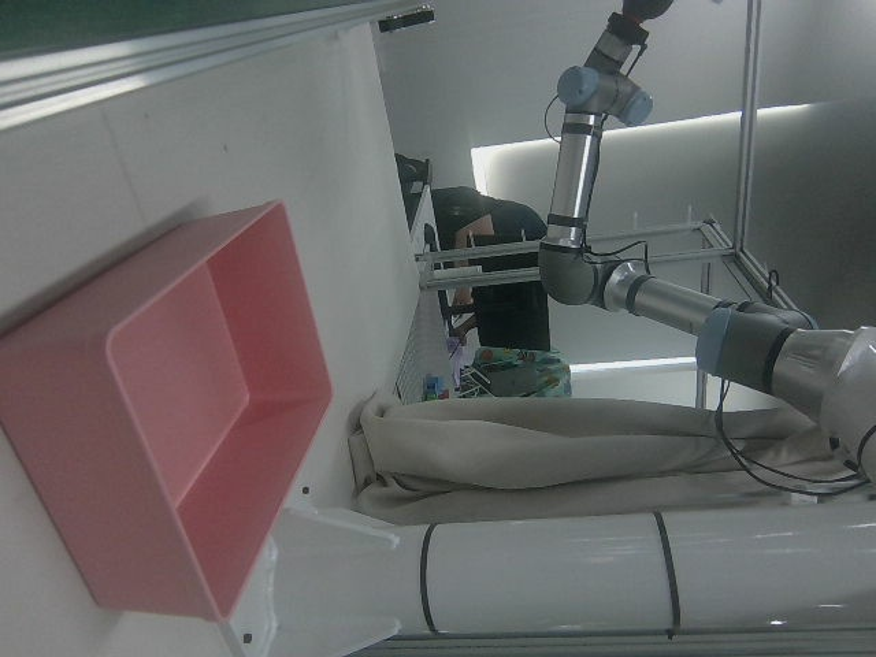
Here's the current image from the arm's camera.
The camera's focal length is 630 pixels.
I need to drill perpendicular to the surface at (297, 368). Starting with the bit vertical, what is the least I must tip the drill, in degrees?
89
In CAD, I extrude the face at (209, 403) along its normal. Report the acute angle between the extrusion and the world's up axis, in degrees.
1
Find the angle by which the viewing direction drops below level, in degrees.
9
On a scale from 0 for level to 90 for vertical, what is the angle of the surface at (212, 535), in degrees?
90
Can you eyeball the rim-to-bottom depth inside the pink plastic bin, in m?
0.098
